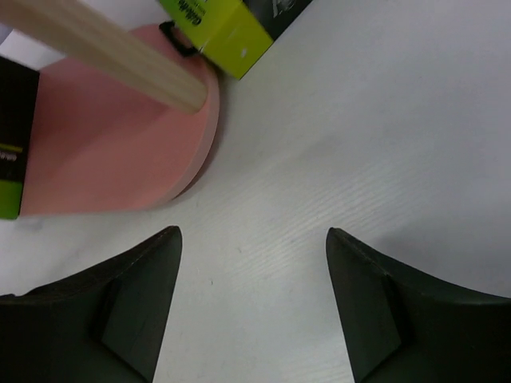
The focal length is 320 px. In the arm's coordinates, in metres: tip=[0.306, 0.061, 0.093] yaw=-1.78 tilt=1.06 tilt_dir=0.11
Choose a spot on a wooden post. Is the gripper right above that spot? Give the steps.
Wooden post: at (68, 25)
Where the gripper would land: (311, 228)
Offset right in the image: about -0.078 m
Offset up in the image: about 0.101 m
Image right, in the arm's axes = (cos(yaw), sin(yaw)) = (cos(-1.78), sin(-1.78)) = (-0.208, -0.978)
Image up, in the arm's axes = (-sin(yaw), cos(yaw)) = (0.978, -0.208)
Move = offset right * image right + offset up * image up = -0.078 * (-0.208, -0.978) + 0.101 * (0.978, -0.208) = (0.115, 0.055) m
Goal = tip + move = (0.306, 0.061) + (0.115, 0.055) = (0.421, 0.116) m
Distance to move = sqrt(0.115^2 + 0.055^2) = 0.127 m
Lined up (within 0.02 m)? 0.127 >= 0.02, so no
